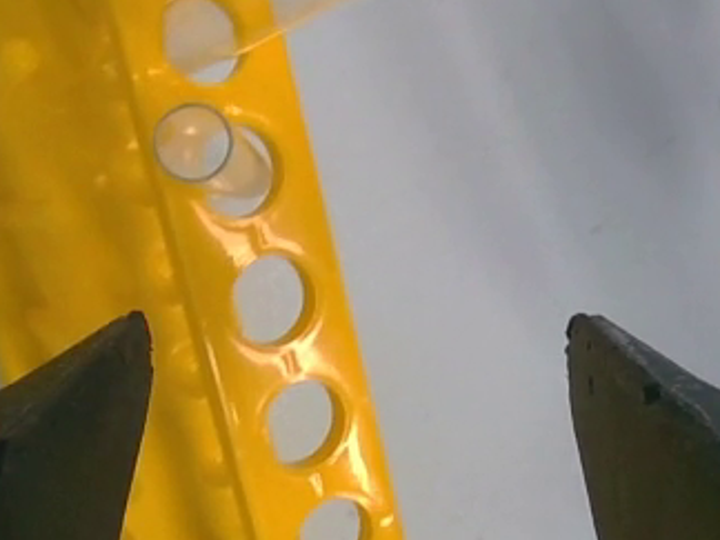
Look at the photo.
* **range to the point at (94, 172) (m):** 0.259
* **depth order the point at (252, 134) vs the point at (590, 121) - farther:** point at (590, 121)
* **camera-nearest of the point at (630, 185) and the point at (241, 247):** point at (241, 247)
